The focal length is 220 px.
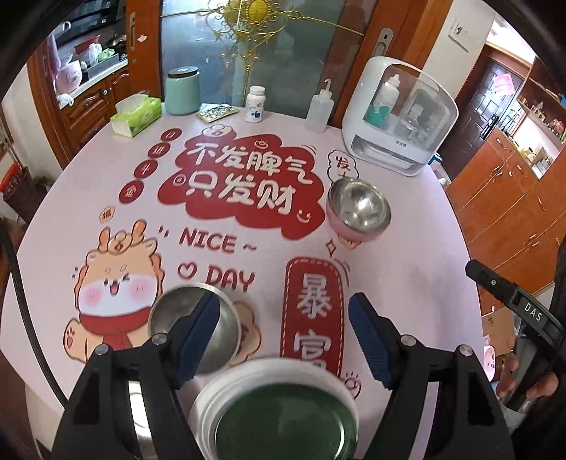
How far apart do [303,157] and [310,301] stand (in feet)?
1.112

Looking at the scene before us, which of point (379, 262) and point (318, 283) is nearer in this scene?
point (318, 283)

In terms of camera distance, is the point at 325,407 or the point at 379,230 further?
the point at 379,230

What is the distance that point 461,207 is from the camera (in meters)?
1.557

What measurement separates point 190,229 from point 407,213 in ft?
1.589

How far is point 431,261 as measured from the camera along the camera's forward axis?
0.408 meters

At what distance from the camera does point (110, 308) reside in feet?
0.802

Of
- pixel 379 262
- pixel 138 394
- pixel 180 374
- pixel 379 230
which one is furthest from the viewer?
pixel 379 262

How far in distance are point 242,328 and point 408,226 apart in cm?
41.7

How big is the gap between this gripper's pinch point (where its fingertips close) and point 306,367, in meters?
0.181

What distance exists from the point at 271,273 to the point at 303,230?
102 mm

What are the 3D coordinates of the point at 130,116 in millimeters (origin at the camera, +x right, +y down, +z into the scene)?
(-400, -327, 400)

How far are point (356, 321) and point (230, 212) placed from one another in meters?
0.311

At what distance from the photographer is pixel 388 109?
418 mm

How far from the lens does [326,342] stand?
290 mm

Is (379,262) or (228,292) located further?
(379,262)

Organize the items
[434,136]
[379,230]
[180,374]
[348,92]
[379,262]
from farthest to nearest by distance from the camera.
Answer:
1. [348,92]
2. [434,136]
3. [379,262]
4. [379,230]
5. [180,374]

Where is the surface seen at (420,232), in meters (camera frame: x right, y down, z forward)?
(0.332, -0.018, 0.446)

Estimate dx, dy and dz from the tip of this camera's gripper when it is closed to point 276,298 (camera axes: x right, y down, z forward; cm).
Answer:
(-0.7, 5.0, 18.2)

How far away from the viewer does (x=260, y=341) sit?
0.276 meters

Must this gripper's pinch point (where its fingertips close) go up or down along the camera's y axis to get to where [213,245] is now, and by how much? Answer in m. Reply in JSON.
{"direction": "up", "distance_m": 0.026}

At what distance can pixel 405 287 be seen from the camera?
1.186ft

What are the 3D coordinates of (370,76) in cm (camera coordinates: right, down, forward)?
(20.7, -37.9, 36.8)

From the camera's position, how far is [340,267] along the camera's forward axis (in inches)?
14.12

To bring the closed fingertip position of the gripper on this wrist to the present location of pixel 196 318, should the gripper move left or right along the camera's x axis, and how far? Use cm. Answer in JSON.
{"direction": "left", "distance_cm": 3.9}

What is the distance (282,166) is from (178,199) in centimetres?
23.1

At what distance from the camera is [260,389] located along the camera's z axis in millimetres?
214
